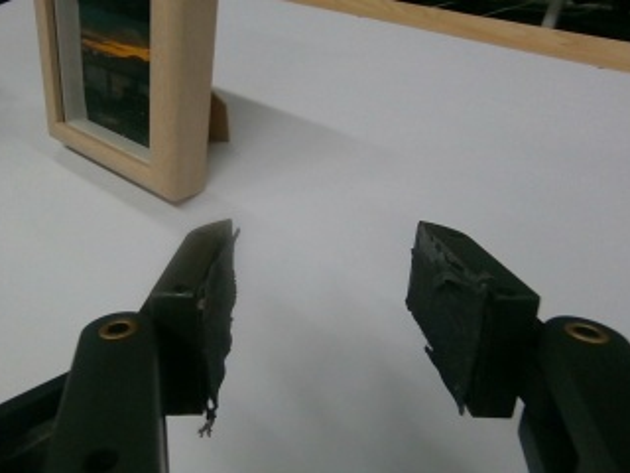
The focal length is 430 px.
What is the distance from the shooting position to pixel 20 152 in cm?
28.1

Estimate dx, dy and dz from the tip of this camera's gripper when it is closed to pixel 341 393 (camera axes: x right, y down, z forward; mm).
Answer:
(11, 56, 58)

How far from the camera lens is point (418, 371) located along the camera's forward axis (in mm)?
177

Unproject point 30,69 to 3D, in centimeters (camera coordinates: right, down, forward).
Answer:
(-25.6, -15.0, 36.3)

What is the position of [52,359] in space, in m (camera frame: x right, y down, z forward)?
(-0.117, 0.055, 0.181)

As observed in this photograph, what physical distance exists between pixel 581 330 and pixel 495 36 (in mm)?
413

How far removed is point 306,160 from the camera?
26.8cm

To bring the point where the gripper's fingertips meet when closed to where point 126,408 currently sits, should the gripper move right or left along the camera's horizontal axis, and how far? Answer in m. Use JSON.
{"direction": "left", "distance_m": 0.022}

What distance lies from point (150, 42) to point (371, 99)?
15.7 cm

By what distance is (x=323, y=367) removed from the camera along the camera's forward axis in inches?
7.03

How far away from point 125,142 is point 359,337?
0.177m

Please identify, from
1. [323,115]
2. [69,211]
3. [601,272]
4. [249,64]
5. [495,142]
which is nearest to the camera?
[601,272]

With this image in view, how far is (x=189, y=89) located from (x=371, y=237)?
0.119 m

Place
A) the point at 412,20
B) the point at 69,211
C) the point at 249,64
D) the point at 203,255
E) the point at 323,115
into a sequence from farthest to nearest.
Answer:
the point at 412,20 → the point at 249,64 → the point at 323,115 → the point at 69,211 → the point at 203,255

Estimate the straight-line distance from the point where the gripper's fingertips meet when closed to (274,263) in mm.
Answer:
104

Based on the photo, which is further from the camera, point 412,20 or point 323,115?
point 412,20

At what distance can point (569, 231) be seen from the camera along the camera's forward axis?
0.737ft

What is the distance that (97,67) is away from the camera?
0.246 metres

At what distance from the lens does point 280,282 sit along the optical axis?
0.207 m

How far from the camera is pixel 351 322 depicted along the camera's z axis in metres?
0.192

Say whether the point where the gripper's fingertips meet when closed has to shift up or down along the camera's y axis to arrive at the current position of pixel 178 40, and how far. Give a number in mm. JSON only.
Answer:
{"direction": "up", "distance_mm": 98}

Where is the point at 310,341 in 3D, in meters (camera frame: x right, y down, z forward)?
(-0.002, 0.046, 0.186)

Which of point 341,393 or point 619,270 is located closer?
point 341,393

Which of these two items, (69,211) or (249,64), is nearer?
(69,211)

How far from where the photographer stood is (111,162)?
0.248m

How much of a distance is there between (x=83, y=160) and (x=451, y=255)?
26.7 cm

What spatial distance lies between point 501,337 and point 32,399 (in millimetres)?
75
